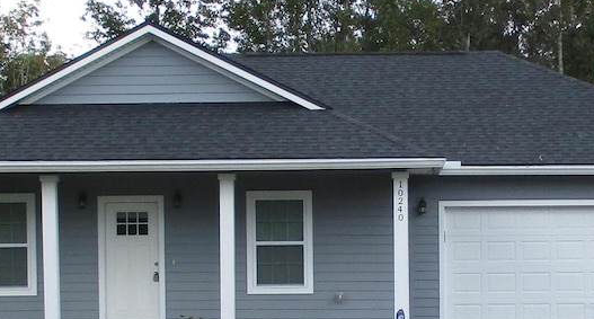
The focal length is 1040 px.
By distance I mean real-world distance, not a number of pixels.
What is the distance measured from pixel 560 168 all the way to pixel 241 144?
449 centimetres

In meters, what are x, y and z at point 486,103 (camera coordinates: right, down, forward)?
(3.04, -0.90, 16.57)

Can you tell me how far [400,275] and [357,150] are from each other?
5.67 ft

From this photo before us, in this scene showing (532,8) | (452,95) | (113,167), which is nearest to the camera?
(113,167)

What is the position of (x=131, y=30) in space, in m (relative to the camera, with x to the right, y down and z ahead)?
(-2.34, -1.81, 14.76)

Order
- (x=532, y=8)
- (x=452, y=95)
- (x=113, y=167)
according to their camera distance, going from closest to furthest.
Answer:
(x=113, y=167), (x=452, y=95), (x=532, y=8)

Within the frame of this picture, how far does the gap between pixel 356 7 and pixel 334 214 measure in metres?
19.6

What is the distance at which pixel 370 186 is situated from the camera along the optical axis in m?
14.4

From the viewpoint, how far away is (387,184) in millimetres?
14414

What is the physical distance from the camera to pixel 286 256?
14483 mm

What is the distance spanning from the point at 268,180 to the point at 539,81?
213 inches

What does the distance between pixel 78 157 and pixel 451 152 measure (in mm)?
5201

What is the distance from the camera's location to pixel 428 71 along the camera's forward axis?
58.5ft

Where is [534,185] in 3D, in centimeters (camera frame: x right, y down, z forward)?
(339, 37, 1470)

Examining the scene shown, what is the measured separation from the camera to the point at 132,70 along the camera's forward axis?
15.1 m

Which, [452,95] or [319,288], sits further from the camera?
[452,95]

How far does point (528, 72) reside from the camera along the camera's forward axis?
1758 cm

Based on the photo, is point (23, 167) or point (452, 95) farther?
point (452, 95)

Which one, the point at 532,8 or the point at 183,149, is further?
the point at 532,8

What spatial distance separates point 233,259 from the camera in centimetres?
1370

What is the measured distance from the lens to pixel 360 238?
1436 centimetres

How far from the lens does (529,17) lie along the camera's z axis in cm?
3371

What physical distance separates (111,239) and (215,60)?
115 inches
